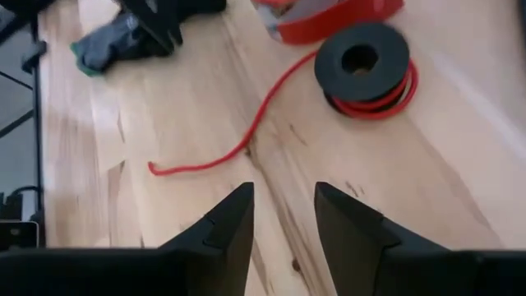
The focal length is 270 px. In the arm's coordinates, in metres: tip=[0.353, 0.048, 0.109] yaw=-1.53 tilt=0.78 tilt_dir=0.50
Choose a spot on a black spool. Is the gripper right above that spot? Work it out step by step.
Black spool: at (361, 57)
Spot straight below the gripper: (334, 211)
Offset right in the image ~ 0.035 m
Offset up in the image ~ 0.116 m
Image right, in the arm's axes = (cos(yaw), sin(yaw)) = (cos(-1.53), sin(-1.53)) = (0.041, -0.999)
Image up, in the arm's axes = (-sin(yaw), cos(yaw)) = (0.999, 0.041)
Move = offset right * image right + offset up * image up = 0.035 * (0.041, -0.999) + 0.116 * (0.999, 0.041) = (0.117, -0.030) m
Goal = tip + move = (0.353, 0.048) + (0.117, -0.030) = (0.470, 0.018) m
Distance to move = sqrt(0.117**2 + (-0.030)**2) = 0.121 m
Lined up (within 0.02 m)? 0.121 >= 0.02, so no
